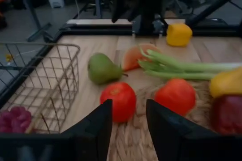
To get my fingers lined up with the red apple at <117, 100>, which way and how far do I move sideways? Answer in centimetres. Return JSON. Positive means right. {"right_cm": -1.2}
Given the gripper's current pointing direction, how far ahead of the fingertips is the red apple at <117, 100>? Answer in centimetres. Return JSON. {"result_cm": 13.6}
